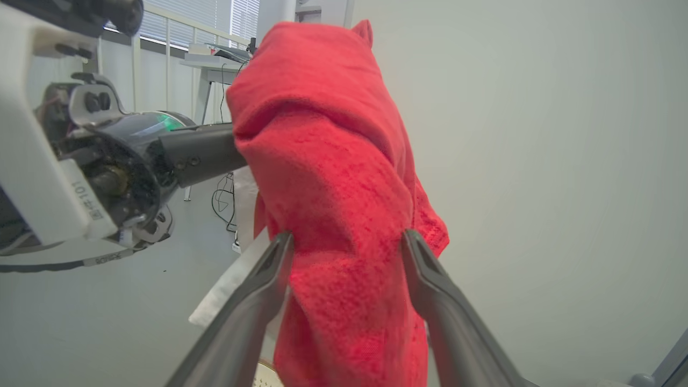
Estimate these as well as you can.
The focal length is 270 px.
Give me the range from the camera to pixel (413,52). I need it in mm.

~682 millimetres

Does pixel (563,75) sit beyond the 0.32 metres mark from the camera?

yes

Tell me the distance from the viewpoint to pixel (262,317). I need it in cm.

~7.6 centimetres

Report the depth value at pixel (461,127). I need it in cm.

~65.8 centimetres

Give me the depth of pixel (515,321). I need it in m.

~0.671 metres

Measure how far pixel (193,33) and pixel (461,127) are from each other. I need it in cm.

~223.1 centimetres

